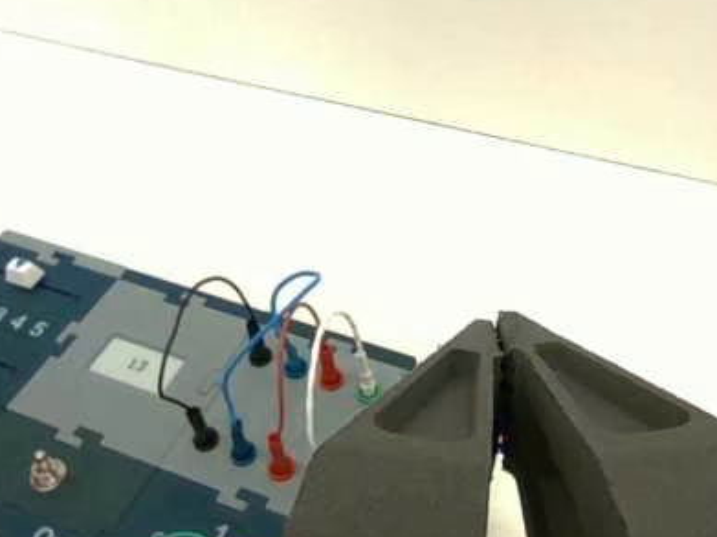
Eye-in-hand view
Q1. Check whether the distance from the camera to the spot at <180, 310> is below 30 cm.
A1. Nope.

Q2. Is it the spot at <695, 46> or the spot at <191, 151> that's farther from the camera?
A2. spot at <191, 151>

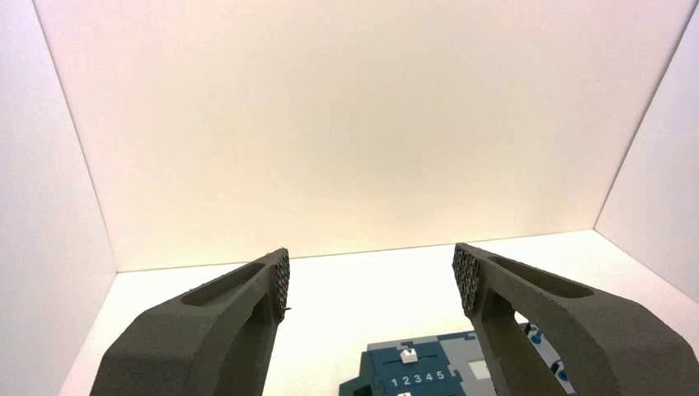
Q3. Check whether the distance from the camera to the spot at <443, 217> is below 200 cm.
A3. Yep.

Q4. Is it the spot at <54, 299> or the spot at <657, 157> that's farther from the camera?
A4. spot at <657, 157>

